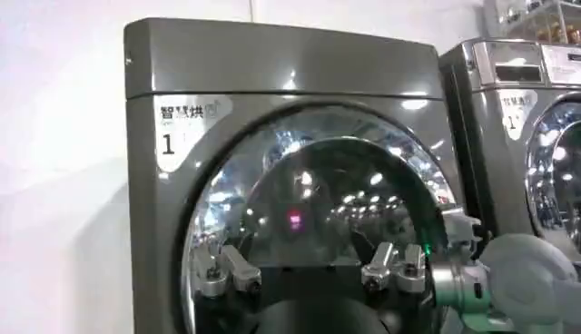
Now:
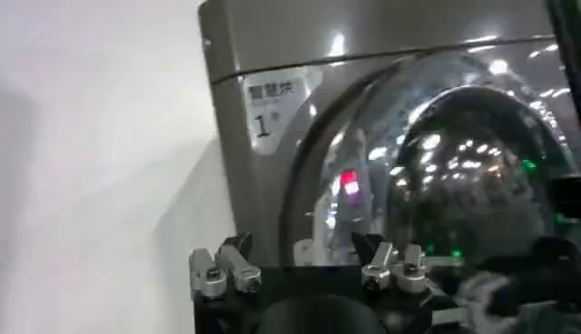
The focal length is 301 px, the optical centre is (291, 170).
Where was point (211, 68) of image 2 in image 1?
[128, 84]
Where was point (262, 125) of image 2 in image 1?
[169, 144]
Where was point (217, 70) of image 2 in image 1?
[134, 87]
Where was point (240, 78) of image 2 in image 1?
[154, 97]
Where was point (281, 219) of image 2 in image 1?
[175, 235]
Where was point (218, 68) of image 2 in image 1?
[135, 85]
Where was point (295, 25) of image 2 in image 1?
[215, 57]
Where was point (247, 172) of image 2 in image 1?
[148, 187]
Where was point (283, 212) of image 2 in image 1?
[178, 229]
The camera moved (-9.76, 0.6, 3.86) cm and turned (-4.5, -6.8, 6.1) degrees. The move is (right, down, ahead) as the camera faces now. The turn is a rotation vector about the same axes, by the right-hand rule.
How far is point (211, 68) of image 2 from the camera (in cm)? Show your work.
In image 1: (128, 84)
Lens distortion: small
With the camera's turn undone = (128, 84) rotated by (4.5, 6.8, -6.1) degrees = (160, 79)
Disparity in x = 160 - 211 = -51 px
Pixels from centre = 160 - 291 = -131 px
Depth = (focal length · move right - pixels from centre · move ahead) / disparity = (301 · (-9.76) - (-131) · 3.86) / (-51) = (-2937.76 - (-505.66)) / (-51) = -2432.1 / (-51) = 47.7 cm
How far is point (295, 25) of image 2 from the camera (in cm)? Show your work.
In image 1: (215, 57)
Lens distortion: small
With the camera's turn undone = (215, 57) rotated by (4.5, 6.8, -6.1) degrees = (237, 39)
Disparity in x = 237 - 295 = -58 px
Pixels from centre = 237 - 291 = -54 px
Depth = (focal length · move right - pixels from centre · move ahead) / disparity = (301 · (-9.76) - (-54) · 3.86) / (-58) = (-2937.76 - (-208.44)) / (-58) = -2729.32 / (-58) = 47.1 cm
